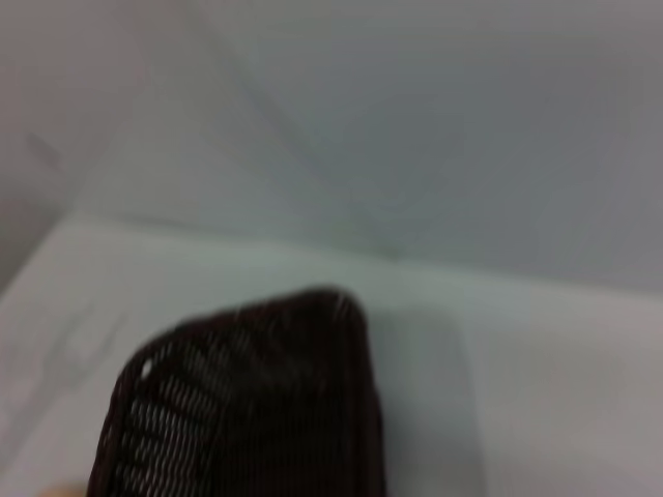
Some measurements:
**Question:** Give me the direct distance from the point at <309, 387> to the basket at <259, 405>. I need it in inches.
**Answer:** Approximately 2.0 in

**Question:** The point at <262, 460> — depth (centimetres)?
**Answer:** Approximately 52.3 cm

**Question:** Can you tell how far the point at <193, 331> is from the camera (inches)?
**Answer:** Approximately 20.1 in

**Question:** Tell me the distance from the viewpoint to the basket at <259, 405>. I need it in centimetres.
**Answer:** Approximately 55.8 cm

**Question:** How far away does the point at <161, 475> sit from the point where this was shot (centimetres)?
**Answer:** Approximately 49.8 cm

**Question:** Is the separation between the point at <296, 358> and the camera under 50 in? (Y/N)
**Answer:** Y

